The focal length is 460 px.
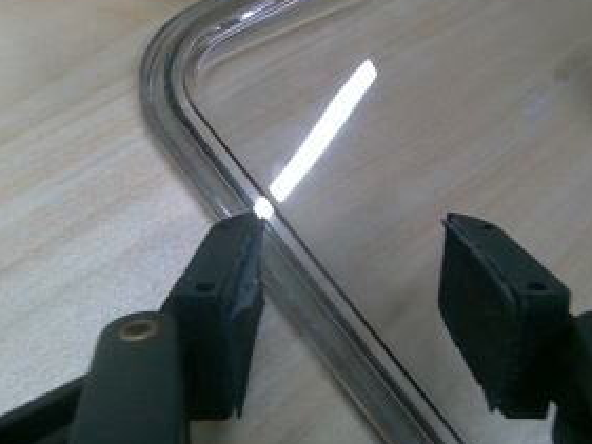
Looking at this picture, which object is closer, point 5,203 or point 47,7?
point 5,203

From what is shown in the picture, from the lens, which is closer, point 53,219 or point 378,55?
point 53,219

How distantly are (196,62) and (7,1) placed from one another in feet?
0.18

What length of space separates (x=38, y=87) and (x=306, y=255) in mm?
84

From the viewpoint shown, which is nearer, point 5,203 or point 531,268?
point 531,268

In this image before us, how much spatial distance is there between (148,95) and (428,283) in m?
0.09

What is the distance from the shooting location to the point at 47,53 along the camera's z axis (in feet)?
0.41

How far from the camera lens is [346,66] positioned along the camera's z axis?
0.482 feet

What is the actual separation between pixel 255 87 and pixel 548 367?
0.10 m

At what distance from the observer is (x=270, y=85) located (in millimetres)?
138

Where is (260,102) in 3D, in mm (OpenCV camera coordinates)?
(-10, -35, 135)

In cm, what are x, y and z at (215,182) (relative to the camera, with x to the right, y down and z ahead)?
(-2.1, -1.1, 12.2)

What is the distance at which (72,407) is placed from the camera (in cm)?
6.2

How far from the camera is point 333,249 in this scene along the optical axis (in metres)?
0.12

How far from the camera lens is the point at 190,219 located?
0.12 metres

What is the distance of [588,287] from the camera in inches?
5.32

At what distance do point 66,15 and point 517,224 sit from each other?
147 mm

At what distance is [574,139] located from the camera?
0.517 ft

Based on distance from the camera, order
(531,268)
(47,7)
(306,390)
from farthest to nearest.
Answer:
(47,7), (306,390), (531,268)

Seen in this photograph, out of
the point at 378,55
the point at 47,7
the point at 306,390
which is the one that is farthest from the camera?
the point at 378,55

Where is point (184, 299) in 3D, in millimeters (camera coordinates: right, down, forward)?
(-17, 12, 68)

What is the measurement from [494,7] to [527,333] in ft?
0.51

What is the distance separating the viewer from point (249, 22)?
145 mm
